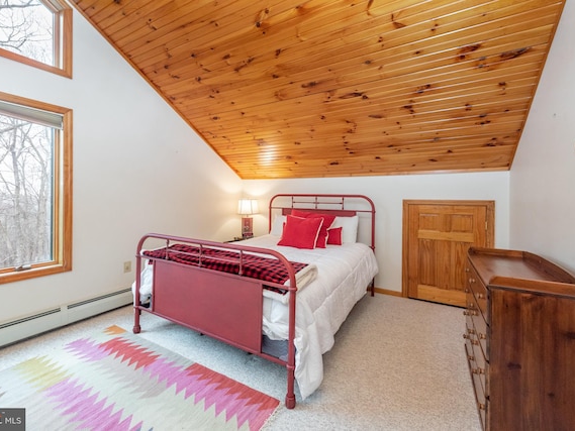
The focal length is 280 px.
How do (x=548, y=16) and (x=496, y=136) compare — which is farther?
(x=496, y=136)

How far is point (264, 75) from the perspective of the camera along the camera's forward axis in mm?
2515

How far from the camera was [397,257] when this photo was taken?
3384 millimetres

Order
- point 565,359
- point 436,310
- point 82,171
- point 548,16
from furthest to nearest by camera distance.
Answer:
point 436,310
point 82,171
point 548,16
point 565,359

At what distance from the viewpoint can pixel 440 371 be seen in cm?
191

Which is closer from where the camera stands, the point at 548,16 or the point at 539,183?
the point at 548,16

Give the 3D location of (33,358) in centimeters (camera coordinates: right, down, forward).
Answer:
(-181, 102, 190)

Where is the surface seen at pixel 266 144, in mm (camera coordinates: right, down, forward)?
(-276, -892, 3475)

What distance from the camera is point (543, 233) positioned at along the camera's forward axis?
1.94 m

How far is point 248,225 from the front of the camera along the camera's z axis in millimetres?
4236

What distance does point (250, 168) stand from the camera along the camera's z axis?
416cm

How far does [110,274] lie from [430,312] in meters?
3.31

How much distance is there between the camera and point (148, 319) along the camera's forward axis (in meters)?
2.56

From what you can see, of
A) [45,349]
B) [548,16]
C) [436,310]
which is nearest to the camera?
[548,16]

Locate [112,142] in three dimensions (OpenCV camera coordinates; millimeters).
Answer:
(-1761, -731, 2718)

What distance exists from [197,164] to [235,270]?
7.62ft

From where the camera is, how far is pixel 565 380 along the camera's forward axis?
1.14 metres

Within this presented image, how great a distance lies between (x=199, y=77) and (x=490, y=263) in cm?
291

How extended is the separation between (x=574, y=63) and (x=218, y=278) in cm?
238

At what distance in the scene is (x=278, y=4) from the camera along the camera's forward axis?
1948 mm

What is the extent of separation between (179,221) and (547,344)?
3374 millimetres

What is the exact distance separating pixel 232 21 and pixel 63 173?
193 cm

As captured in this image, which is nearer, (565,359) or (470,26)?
(565,359)
